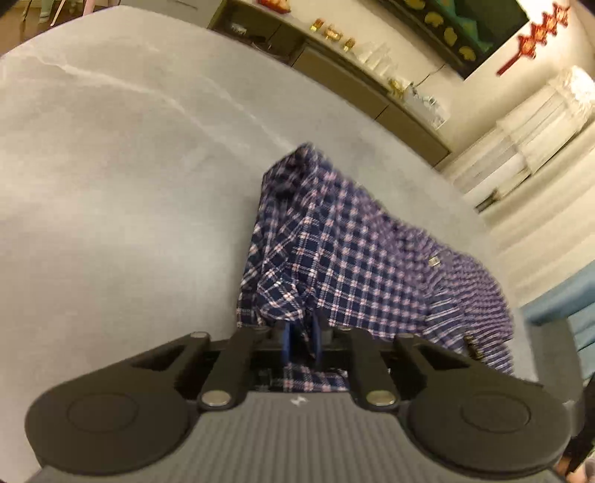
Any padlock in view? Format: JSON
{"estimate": false}
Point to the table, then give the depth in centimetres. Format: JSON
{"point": [112, 186], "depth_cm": 13.1}
